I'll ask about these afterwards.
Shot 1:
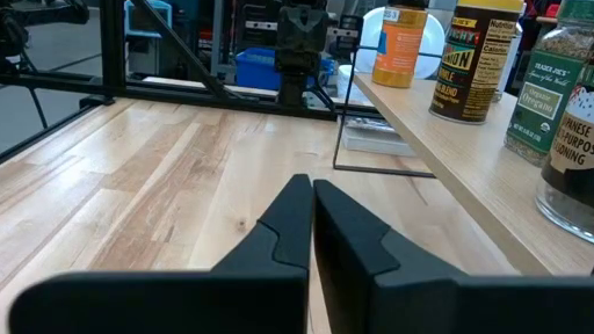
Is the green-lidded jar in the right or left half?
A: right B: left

A

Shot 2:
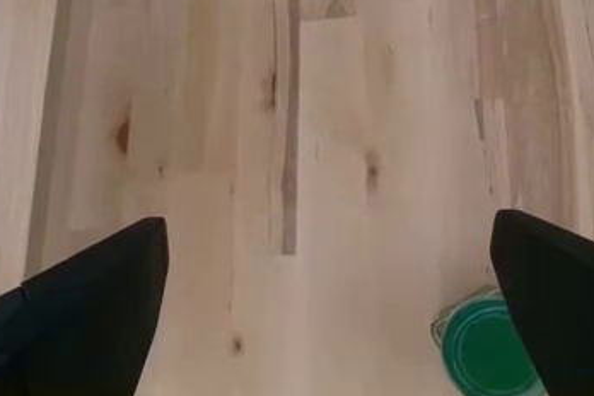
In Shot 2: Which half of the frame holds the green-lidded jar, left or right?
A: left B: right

B

